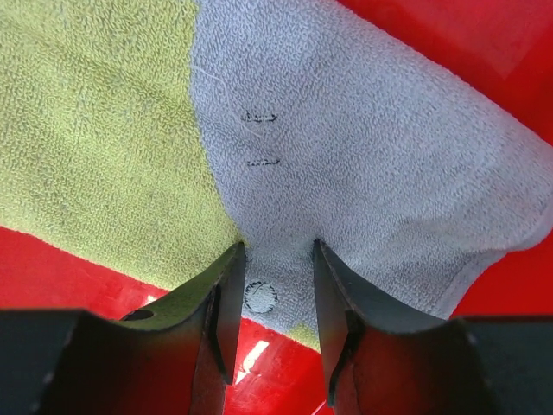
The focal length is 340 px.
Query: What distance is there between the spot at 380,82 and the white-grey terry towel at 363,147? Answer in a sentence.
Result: A string stretched from the spot at 380,82 to the white-grey terry towel at 363,147 would measure 2.3 centimetres.
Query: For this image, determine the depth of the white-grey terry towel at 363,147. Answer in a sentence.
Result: Along the camera's viewing axis, the white-grey terry towel at 363,147 is 12.3 centimetres out.
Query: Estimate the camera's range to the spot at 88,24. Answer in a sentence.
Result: In camera coordinates, the spot at 88,24 has a depth of 11.5 centimetres.
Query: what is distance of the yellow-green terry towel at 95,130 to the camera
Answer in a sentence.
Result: Seen from the camera, the yellow-green terry towel at 95,130 lies at a depth of 13.1 centimetres.
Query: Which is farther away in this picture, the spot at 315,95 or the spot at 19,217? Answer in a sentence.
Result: Ranking the spot at 315,95 and the spot at 19,217 by depth, the farther comes out as the spot at 19,217.
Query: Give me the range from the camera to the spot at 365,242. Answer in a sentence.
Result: The spot at 365,242 lies at roughly 14.0 centimetres from the camera.
